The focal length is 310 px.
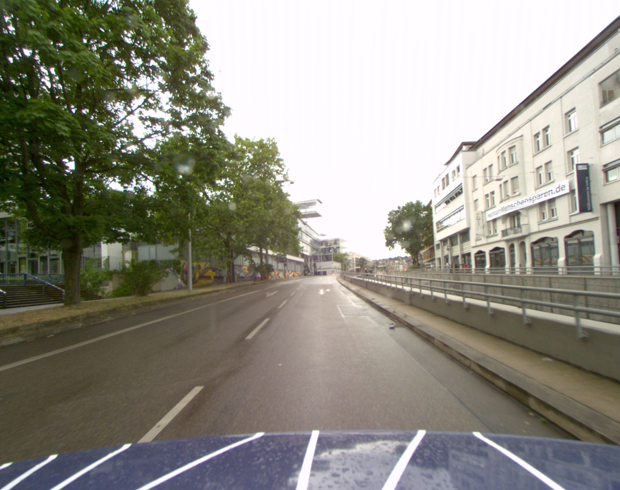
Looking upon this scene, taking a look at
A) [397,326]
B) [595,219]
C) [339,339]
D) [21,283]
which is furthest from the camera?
[595,219]

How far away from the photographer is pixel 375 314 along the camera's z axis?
1107 cm

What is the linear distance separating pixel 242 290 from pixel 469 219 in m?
35.0

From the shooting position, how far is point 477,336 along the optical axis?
6157 mm

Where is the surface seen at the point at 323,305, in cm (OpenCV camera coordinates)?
(62, 278, 1400)

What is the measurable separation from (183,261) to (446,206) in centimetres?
4337

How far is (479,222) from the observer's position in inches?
1642

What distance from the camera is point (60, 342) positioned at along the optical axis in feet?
27.5

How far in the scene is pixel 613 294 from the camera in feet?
38.0

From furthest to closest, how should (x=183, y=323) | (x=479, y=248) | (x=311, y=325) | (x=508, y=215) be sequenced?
1. (x=479, y=248)
2. (x=508, y=215)
3. (x=183, y=323)
4. (x=311, y=325)

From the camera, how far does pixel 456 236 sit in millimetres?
55105

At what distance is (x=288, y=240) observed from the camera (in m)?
38.9

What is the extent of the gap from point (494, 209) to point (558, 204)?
9625mm

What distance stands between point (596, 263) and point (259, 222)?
27268 millimetres

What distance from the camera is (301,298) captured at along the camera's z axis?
58.8 ft

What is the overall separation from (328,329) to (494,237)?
3871 centimetres

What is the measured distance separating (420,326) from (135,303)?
1323cm

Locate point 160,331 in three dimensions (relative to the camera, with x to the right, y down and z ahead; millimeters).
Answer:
(-4532, 2640, 9442)

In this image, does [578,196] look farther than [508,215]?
No

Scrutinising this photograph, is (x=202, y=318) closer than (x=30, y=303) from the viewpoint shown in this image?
Yes

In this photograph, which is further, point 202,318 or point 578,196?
point 578,196

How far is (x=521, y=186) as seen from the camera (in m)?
33.5

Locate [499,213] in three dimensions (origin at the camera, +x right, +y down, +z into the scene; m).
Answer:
(22.55, -3.60, 37.25)
